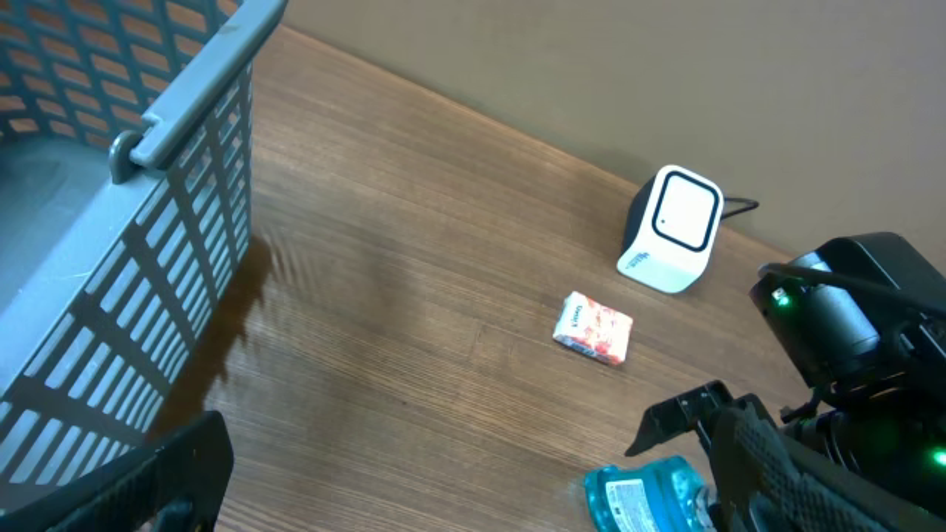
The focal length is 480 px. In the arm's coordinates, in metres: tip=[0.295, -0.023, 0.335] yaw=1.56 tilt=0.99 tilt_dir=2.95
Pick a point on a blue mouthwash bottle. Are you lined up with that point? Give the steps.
Blue mouthwash bottle: pixel (648, 500)
Going straight down, the gripper lands at: (355, 506)
Offset right in the picture ≈ 0.206 m
Offset up in the picture ≈ 0.004 m
Picture right, in the arm's axes = (cos(yaw), sin(yaw)) = (cos(1.56), sin(1.56)) = (0.011, 1.000)
Picture up, in the arm's axes = (-sin(yaw), cos(yaw)) = (-1.000, 0.011)
Move = offset right · picture right + offset up · picture up = 0.206 · (0.011, 1.000) + 0.004 · (-1.000, 0.011) = (-0.002, 0.206) m
New position = tip + move = (0.295, -0.023) + (-0.002, 0.206) = (0.293, 0.183) m
Distance to move = √((-0.002)² + 0.206²) = 0.206 m
Lined up (within 0.02 m)? 0.206 ≥ 0.02, so no
